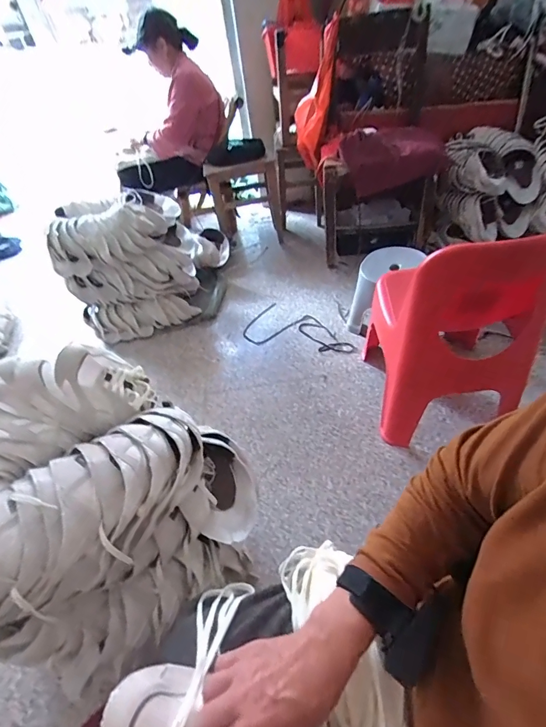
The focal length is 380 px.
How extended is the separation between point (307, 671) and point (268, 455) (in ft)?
2.530

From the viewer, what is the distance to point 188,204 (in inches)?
78.67

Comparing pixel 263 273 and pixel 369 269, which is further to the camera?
pixel 263 273

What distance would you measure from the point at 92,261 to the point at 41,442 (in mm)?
942

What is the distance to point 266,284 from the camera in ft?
5.528

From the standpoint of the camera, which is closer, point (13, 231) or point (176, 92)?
point (176, 92)

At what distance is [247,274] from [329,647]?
156.7 centimetres

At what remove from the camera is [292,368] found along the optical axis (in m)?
1.331

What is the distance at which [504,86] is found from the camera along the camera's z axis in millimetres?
1543

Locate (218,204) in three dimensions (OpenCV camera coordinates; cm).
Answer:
(-25.9, -75.0, 181.6)

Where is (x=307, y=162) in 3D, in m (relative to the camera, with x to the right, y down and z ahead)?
(0.158, -0.912, 1.742)

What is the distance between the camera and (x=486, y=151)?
1421 millimetres

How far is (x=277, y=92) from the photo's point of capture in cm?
167.0

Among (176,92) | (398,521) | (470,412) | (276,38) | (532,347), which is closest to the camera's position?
(398,521)

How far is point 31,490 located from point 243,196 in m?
1.945

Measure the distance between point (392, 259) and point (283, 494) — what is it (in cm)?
84.7

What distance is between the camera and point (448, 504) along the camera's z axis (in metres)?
0.370

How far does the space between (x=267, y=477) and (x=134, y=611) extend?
49.2 centimetres

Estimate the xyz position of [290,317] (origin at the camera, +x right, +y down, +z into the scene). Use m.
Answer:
(0.067, -0.180, 1.505)

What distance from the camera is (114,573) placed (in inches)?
23.88

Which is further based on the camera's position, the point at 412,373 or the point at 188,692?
the point at 412,373

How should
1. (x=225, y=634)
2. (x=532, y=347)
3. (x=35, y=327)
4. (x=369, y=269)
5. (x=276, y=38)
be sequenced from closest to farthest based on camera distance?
(x=225, y=634), (x=532, y=347), (x=369, y=269), (x=276, y=38), (x=35, y=327)

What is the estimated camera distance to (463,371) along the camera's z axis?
89.2 cm
